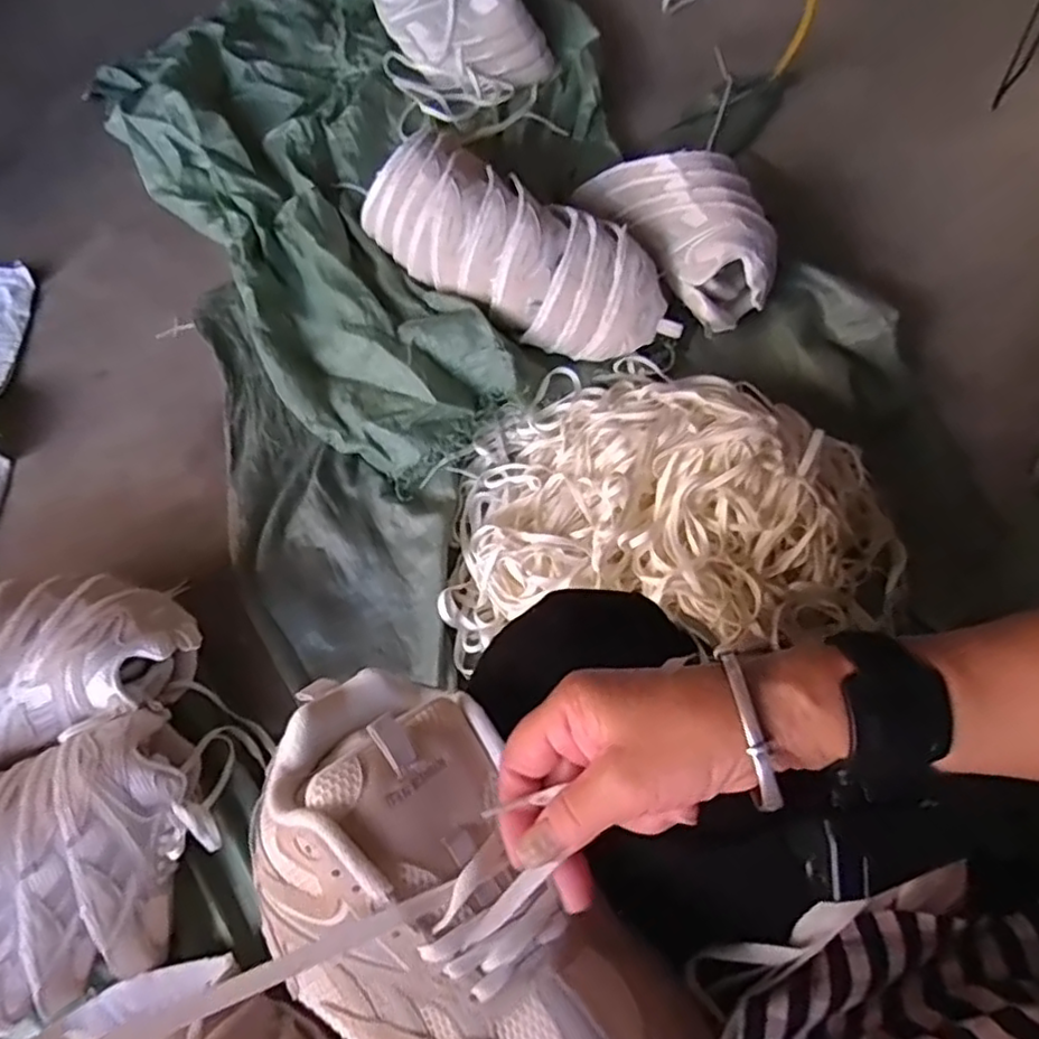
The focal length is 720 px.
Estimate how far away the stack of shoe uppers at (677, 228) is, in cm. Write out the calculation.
Edges: (613, 167), (762, 309)
Physical size ≈ 26.3 cm
Size in pixels = sqrt((762 - 613)^2 + (309 - 167)^2) = 206 px
Depth = focal length * physical size / size in pixels = 720 * 26.3 / 206 = 91.9 cm
